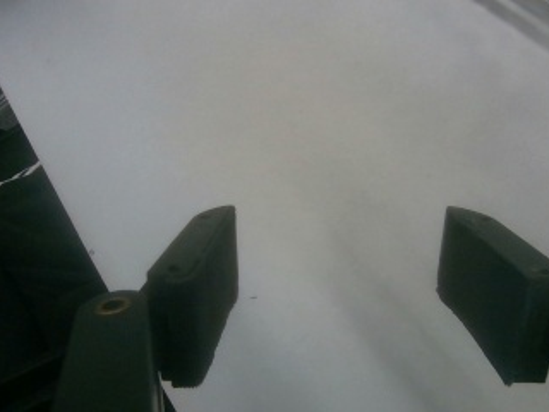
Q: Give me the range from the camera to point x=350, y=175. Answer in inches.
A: 7.0 inches
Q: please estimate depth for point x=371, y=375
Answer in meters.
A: 0.150 meters
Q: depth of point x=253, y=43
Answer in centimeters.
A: 21.7 centimeters
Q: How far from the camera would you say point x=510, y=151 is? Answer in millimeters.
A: 162 millimeters
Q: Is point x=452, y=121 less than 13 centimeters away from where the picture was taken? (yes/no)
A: No
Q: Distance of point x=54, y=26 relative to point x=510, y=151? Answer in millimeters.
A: 291 millimeters
